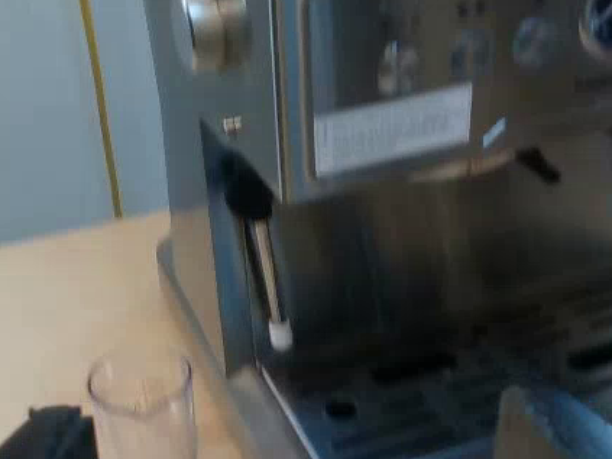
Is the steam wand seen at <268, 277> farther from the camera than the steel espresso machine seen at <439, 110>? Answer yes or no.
yes
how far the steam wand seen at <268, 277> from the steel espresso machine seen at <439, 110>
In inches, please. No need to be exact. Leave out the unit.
6
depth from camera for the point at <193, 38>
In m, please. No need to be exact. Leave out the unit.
0.37
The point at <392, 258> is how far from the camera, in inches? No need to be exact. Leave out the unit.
21
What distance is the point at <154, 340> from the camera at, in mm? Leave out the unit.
640
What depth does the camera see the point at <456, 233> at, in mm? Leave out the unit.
541
